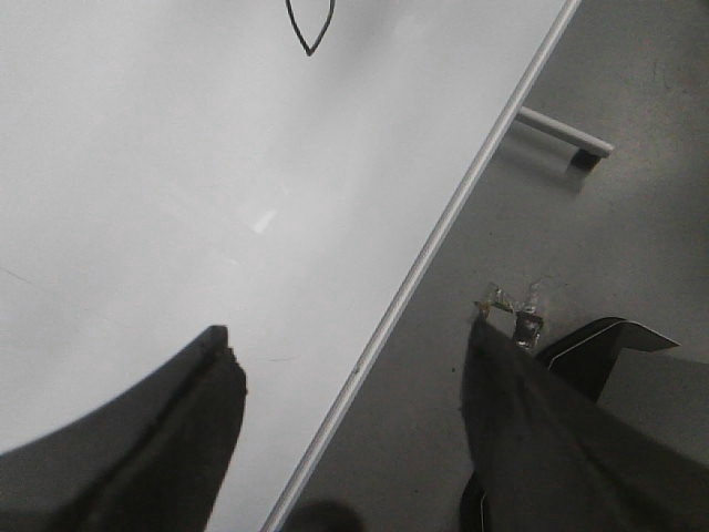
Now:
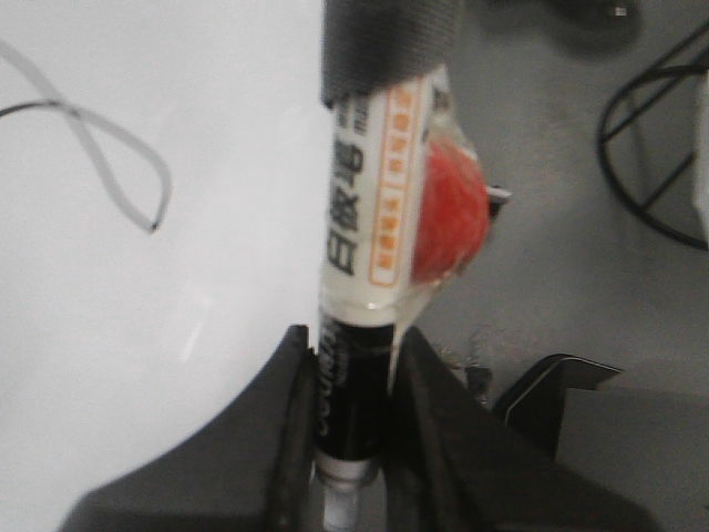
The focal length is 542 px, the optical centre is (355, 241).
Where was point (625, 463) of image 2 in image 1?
[668, 425]
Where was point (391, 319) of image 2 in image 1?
moved
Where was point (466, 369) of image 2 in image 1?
[518, 314]
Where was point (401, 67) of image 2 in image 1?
moved
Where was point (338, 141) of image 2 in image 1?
moved
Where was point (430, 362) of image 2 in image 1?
on the gripper
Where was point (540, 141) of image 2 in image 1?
[659, 101]
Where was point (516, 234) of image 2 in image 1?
[607, 192]
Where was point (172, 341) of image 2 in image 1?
[302, 167]
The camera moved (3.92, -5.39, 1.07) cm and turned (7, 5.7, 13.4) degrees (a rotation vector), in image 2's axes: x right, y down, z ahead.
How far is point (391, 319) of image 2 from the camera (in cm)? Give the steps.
Match in image 1: it moved, so can't triangulate
Estimated depth ≈ 9.6 cm
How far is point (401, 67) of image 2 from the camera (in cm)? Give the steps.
Match in image 1: it moved, so can't triangulate
Estimated depth ≈ 8.1 cm
